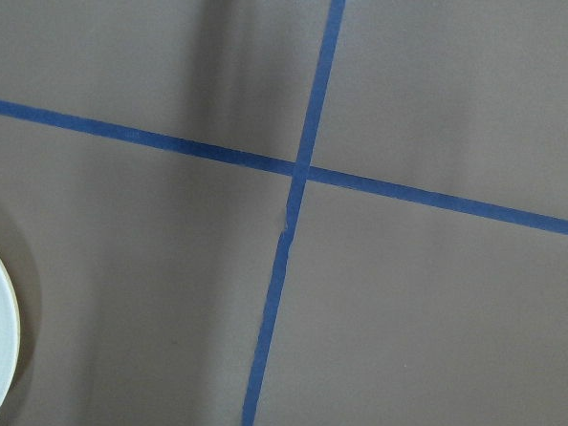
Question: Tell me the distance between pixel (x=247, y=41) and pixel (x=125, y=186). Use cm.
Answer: 13 cm

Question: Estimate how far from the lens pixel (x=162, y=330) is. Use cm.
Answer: 32 cm

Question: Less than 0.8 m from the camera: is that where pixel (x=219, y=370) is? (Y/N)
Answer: Y

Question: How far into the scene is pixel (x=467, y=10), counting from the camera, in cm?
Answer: 30 cm

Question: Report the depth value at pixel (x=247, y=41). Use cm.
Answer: 31 cm

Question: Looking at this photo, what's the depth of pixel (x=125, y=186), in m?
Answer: 0.31 m

